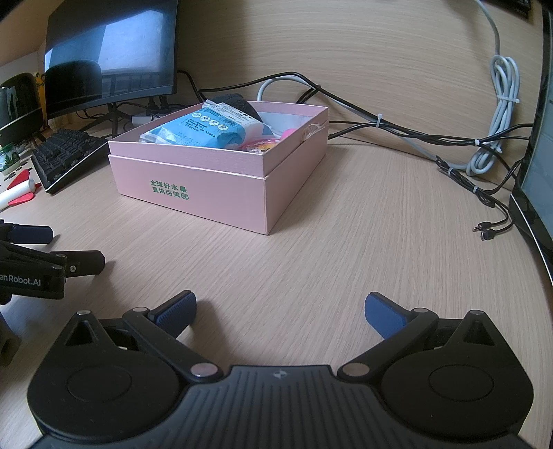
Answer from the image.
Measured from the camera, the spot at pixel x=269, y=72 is 41.5 centimetres away.
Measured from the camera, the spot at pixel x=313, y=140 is 27.2 centimetres away.
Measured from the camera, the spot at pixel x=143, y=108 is 57.4 centimetres away.
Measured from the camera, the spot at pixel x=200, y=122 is 22.0 centimetres away.
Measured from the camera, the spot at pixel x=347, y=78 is 36.2 centimetres away.
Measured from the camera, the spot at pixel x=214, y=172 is 20.2 centimetres away.
